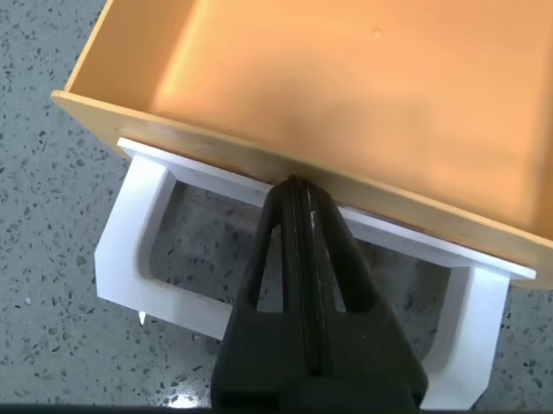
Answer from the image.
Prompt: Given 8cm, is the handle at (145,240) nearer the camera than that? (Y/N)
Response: N

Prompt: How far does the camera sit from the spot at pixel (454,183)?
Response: 16.6cm

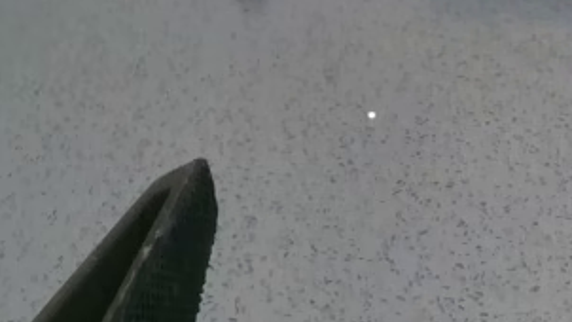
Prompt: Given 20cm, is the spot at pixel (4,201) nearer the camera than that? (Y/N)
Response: N

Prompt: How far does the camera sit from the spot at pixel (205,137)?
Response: 42.4cm

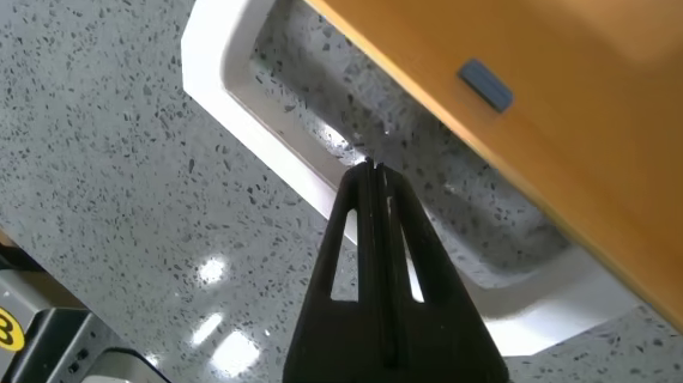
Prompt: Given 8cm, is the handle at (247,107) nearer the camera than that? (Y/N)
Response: N

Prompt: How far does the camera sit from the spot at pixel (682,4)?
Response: 10.5cm

